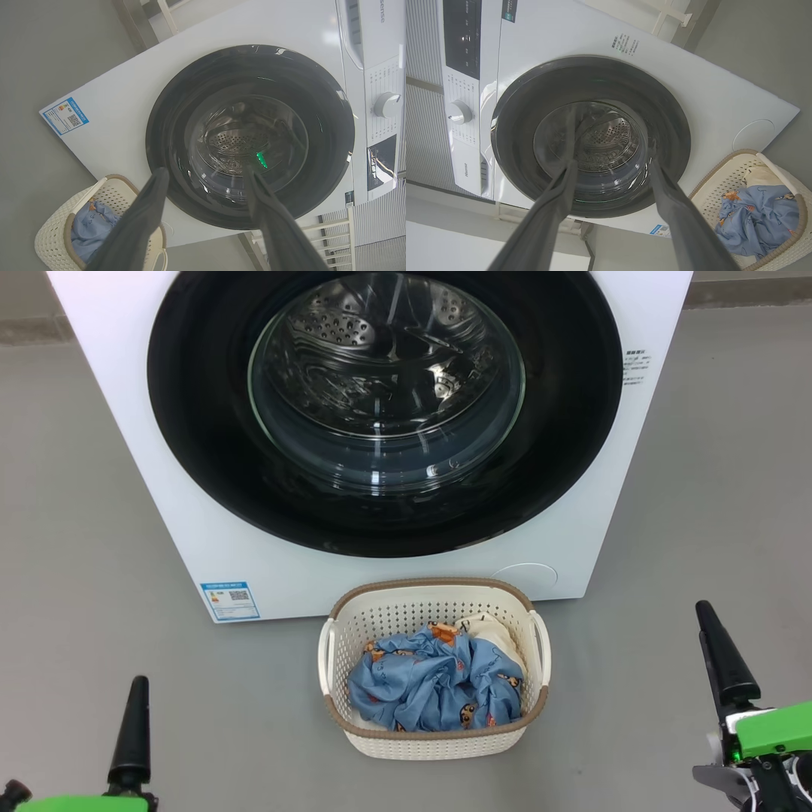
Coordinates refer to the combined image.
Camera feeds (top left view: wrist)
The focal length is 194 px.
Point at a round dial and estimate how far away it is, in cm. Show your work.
Location: (387, 105)
Edge pixels: (384, 118), (391, 92)
Span in the image = sqrt((391 - 384)^2 + (118 - 92)^2) = 27 px
Physical span: about 5.7 cm
Distance from the camera = focal length * physical span / span in the image = 194 * 5.7 / 27 = 41.0 cm
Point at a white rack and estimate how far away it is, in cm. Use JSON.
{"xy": [336, 243], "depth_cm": 179.2}
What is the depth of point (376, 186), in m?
0.53
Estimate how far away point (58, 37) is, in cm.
65.6
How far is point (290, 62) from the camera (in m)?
0.36
